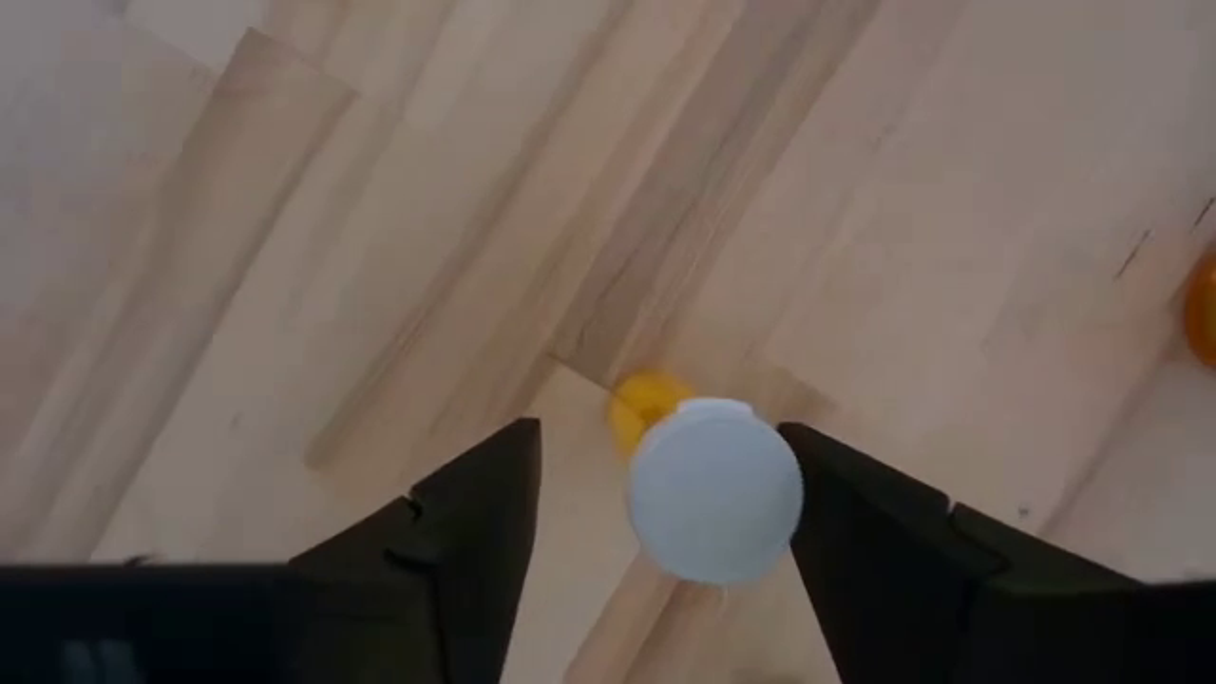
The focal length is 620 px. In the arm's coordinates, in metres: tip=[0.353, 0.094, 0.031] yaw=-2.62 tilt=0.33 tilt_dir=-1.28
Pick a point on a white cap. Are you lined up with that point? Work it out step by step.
White cap: pixel (715, 475)
Where the gripper would land: (668, 456)
Gap right in the picture ≈ 0.004 m
Gap up in the picture ≈ 0.000 m
Picture right, in the arm's axes = (cos(yaw), sin(yaw)) = (cos(-2.62), sin(-2.62)) = (-0.867, -0.498)
Picture up, in the arm's axes = (-sin(yaw), cos(yaw)) = (0.498, -0.867)
Move = gap right × picture right + gap up × picture up = 0.004 × (-0.867, -0.498) + 0.000 × (0.498, -0.867) = (-0.003, -0.002) m
Target = tip + move = (0.353, 0.094) + (-0.003, -0.002) = (0.350, 0.092) m
Length of the move = √((-0.003)² + (-0.002)²) = 0.004 m
Lined up (within 0.02 m)? 0.004 < 0.02, so yes
